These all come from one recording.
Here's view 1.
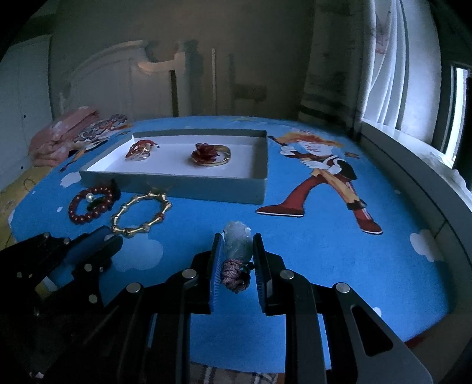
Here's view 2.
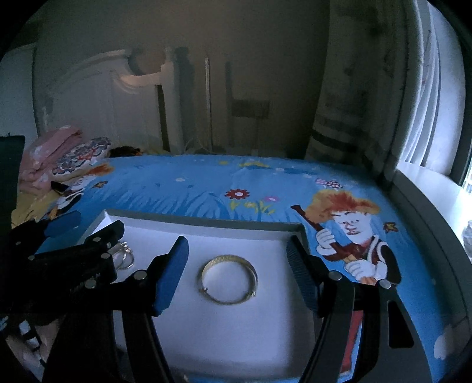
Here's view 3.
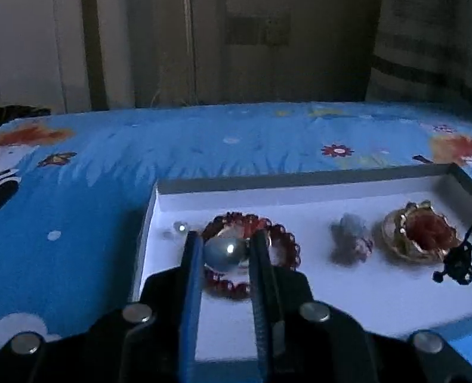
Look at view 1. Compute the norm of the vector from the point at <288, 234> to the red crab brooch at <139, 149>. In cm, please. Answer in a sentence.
The distance separating the point at <288, 234> and the red crab brooch at <139, 149> is roughly 27.9 cm.
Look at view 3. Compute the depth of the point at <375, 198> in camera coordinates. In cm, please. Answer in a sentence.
The distance between the lens and the point at <375, 198> is 32.8 cm.
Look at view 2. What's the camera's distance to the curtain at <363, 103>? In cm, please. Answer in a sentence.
The curtain at <363, 103> appears at a camera distance of 42.4 cm.
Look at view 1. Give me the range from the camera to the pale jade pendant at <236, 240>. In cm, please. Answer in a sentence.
Measured from the camera, the pale jade pendant at <236, 240> is 11.6 cm away.
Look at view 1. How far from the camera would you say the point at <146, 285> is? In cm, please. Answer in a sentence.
The point at <146, 285> has a depth from the camera of 11.8 cm.
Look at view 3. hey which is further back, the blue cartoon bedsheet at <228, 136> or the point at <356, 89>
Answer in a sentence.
Of the two, the blue cartoon bedsheet at <228, 136> and the point at <356, 89>, the farther is the point at <356, 89>.
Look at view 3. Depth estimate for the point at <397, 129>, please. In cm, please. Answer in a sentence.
The depth of the point at <397, 129> is 47.8 cm.
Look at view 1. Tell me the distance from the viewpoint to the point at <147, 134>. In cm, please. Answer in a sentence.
The distance between the camera and the point at <147, 134> comes out to 34.3 cm.
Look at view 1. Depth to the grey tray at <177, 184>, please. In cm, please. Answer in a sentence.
Along the camera's viewing axis, the grey tray at <177, 184> is 19.5 cm out.
